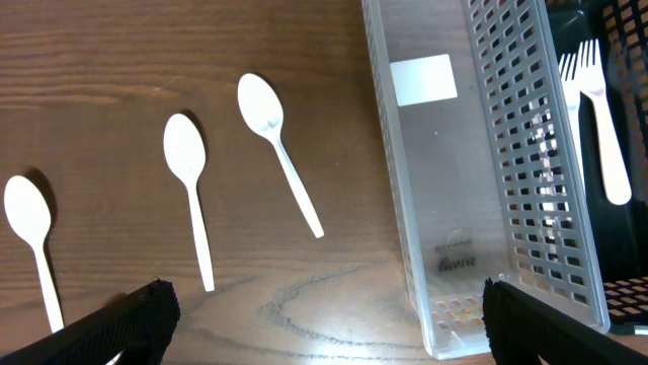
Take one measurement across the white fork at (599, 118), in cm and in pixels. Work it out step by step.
True size ≈ 16.0 cm
Edges: (583, 41), (618, 204)
Size in pixels = √((618 - 583)² + (204 - 41)²) = 167 px
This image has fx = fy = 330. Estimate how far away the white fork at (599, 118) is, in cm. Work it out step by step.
Distance = focal length · true size / size in pixels = 330 · 16.0 / 167 = 31.6 cm
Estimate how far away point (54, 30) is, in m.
0.329
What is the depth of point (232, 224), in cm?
31.6
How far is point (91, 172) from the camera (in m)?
0.319
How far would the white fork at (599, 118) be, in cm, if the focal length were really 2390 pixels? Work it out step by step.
Distance = focal length · true size / size in pixels = 2390 · 16.0 / 167 = 229.0 cm
